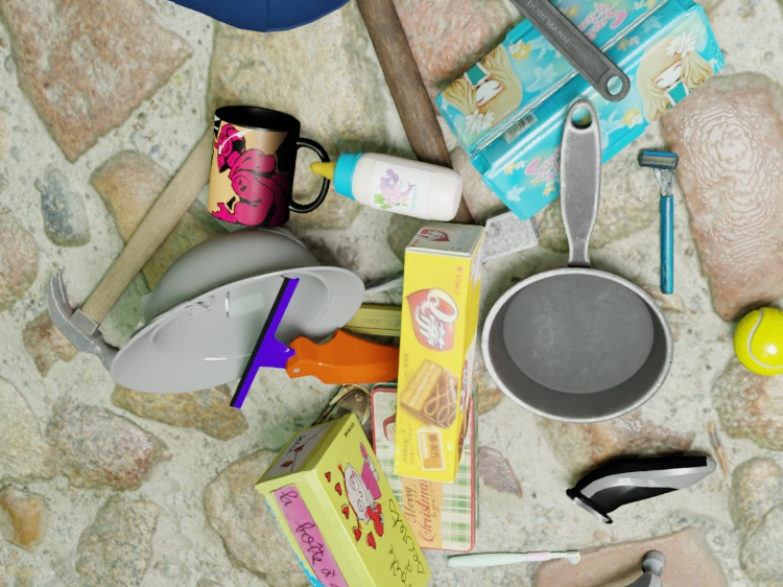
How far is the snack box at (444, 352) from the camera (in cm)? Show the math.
Endpoints: (445, 222), (429, 480)
Physical size ≈ 24.8 cm
Size in pixels = √((445 - 429)² + (480 - 222)²) = 258 px
Focal length ≈ 960 px
Distance = focal length × physical size / size in pixels = 960 × 24.8 / 258 = 92.3 cm
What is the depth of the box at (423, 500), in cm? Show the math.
Endpoints: (473, 393), (473, 548)
Physical size ≈ 17.2 cm
Size in pixels = 548 - 393 = 155 px
Distance = focal length × physical size / size in pixels = 960 × 17.2 / 155 = 106.5 cm
